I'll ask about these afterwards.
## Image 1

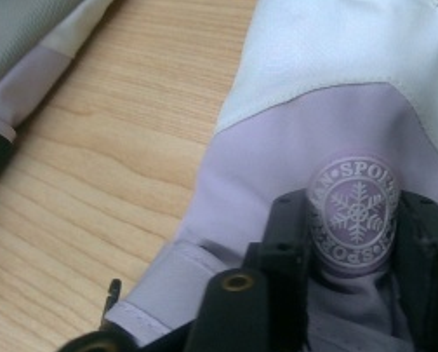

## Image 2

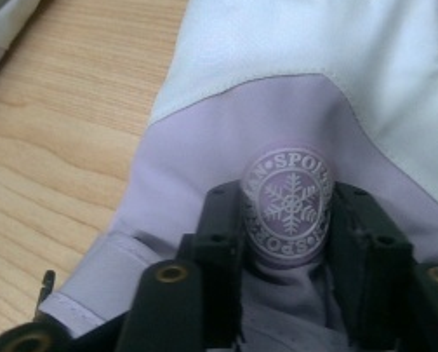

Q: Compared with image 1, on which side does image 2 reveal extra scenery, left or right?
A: right
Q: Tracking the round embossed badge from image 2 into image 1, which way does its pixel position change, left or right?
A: right
